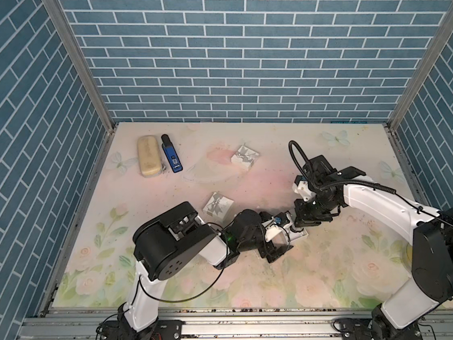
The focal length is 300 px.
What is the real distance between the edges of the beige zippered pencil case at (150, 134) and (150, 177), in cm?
17.9
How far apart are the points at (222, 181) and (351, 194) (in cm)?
53.0
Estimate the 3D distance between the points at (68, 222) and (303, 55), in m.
0.97
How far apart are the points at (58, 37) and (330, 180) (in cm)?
92.2
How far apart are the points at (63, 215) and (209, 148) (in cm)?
53.3
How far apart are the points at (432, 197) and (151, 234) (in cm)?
96.6
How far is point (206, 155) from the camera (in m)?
1.13
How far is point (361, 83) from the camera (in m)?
1.12
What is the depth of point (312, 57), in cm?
103.0
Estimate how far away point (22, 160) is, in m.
0.77
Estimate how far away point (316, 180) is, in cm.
71.8
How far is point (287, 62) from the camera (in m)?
1.05
